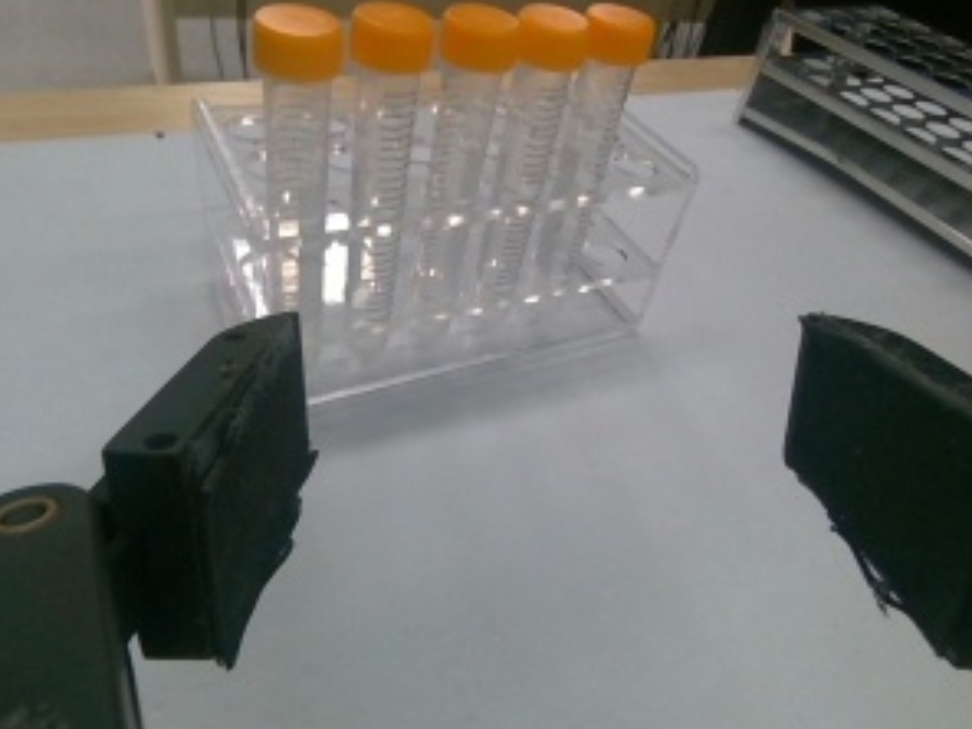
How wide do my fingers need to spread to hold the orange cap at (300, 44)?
I'd say 2.0 centimeters.
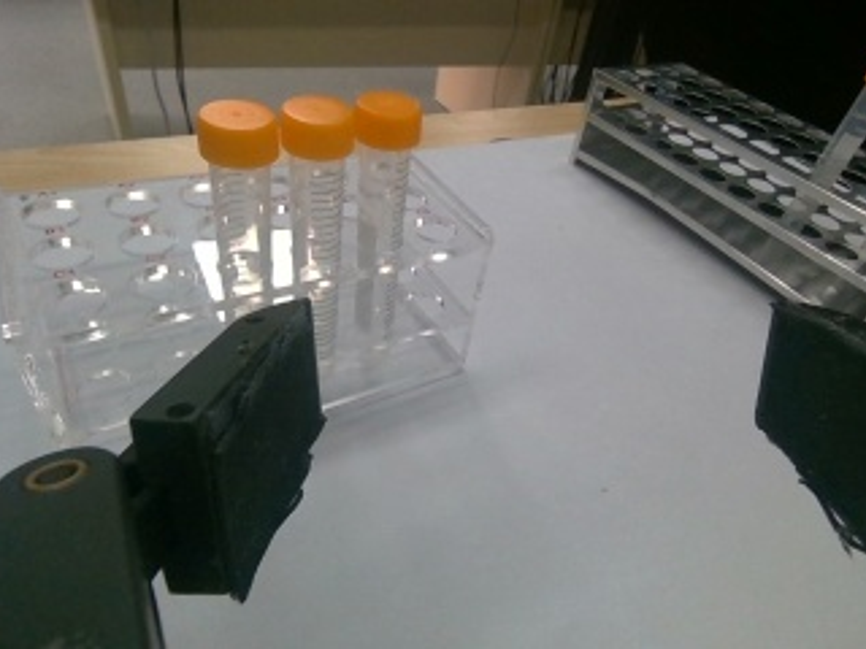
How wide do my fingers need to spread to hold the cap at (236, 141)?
I'd say 2.0 centimeters.
